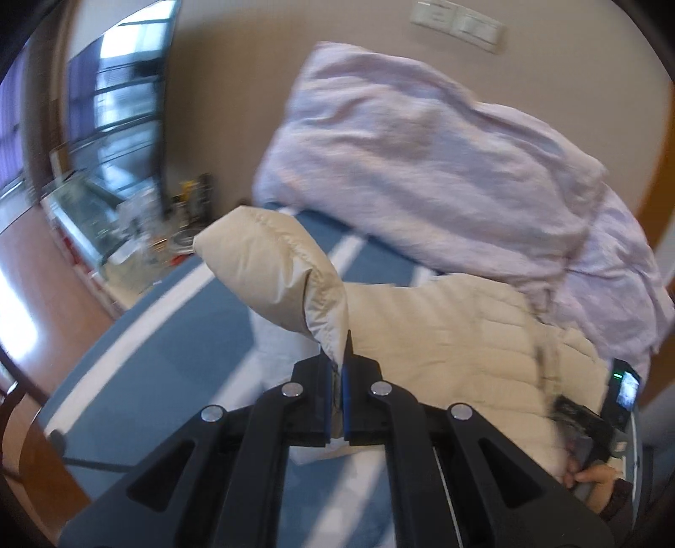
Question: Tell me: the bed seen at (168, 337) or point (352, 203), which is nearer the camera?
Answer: bed seen at (168, 337)

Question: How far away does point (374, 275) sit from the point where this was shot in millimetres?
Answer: 381

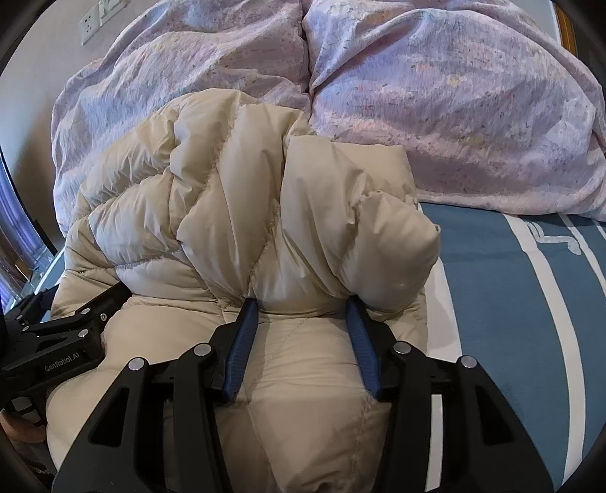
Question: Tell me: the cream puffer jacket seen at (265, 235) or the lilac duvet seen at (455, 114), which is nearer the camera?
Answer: cream puffer jacket

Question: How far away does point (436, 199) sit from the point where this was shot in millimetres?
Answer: 211

